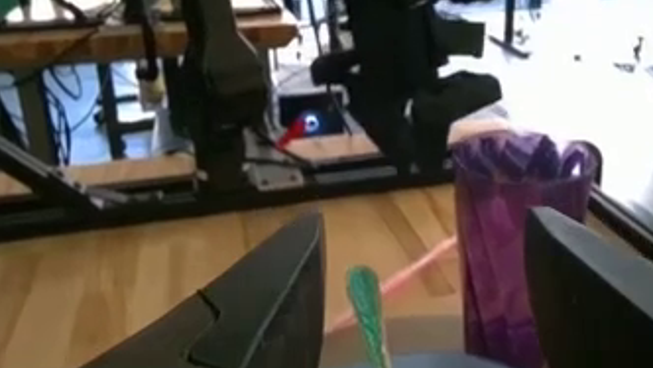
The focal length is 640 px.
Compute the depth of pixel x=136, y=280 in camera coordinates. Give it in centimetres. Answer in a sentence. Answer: Seen from the camera, pixel x=136, y=280 lies at a depth of 58.1 centimetres.
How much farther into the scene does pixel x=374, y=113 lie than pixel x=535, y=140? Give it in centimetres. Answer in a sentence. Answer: Compared with pixel x=535, y=140, pixel x=374, y=113 is farther from the lens by 9.9 centimetres.
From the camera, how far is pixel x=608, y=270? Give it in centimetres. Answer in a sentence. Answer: From the lens, pixel x=608, y=270 is about 7.8 centimetres away.
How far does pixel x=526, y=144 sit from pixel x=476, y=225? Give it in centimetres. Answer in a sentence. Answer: Taking depth into account, pixel x=476, y=225 and pixel x=526, y=144 are 7.0 centimetres apart.
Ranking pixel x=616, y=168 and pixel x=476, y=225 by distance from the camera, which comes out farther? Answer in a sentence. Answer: Of pixel x=616, y=168 and pixel x=476, y=225, the one farther from the camera is pixel x=616, y=168.
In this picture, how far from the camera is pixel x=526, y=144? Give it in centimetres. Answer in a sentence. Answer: Pixel x=526, y=144 appears at a camera distance of 41.6 centimetres.
